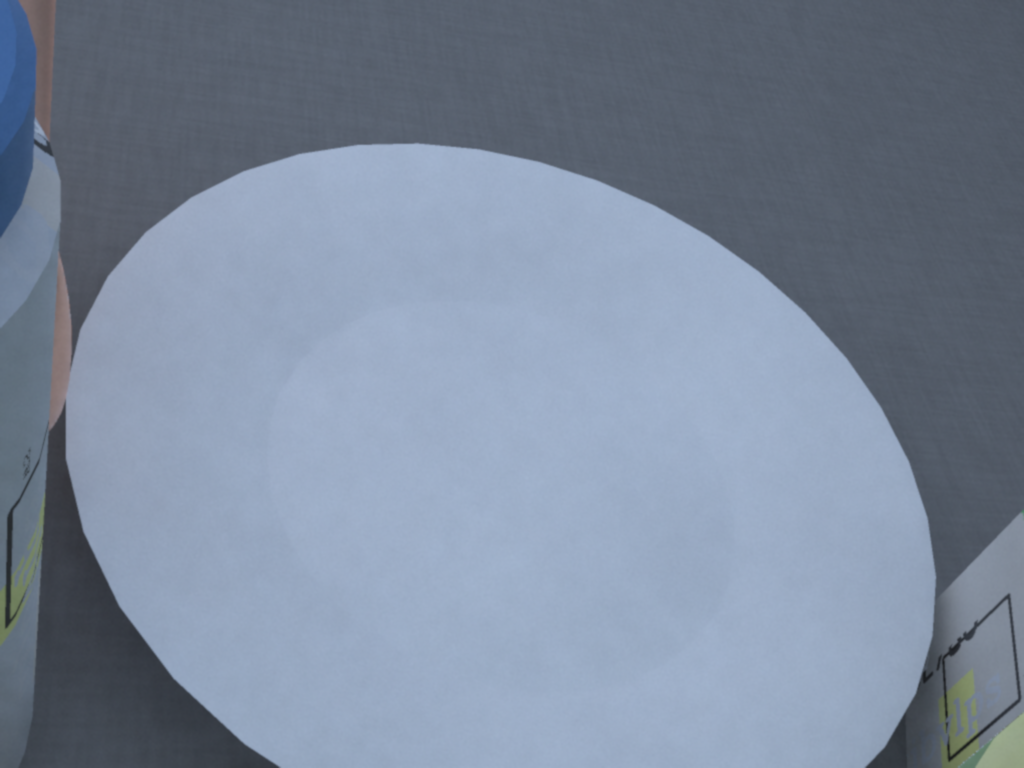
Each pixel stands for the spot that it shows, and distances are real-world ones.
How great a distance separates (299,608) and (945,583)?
0.545 feet

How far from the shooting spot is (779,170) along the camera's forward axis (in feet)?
1.41

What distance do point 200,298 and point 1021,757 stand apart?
0.23 meters

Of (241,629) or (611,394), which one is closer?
(241,629)

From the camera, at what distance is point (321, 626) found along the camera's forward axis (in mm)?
256

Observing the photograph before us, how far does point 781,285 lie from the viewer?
388mm

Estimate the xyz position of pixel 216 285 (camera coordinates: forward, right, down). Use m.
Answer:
(0.300, -0.069, -0.023)

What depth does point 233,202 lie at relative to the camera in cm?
31.3

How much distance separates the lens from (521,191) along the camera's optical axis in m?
0.35

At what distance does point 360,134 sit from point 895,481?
0.18m

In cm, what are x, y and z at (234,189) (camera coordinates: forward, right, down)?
(31.4, -6.8, -4.7)

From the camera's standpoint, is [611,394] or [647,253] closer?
[611,394]

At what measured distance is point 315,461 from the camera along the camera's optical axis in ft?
0.94

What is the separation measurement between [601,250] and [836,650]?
0.416ft

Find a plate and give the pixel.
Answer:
(492,478)

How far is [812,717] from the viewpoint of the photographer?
0.27m

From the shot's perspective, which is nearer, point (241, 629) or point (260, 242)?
point (241, 629)

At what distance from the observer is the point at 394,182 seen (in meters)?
0.34
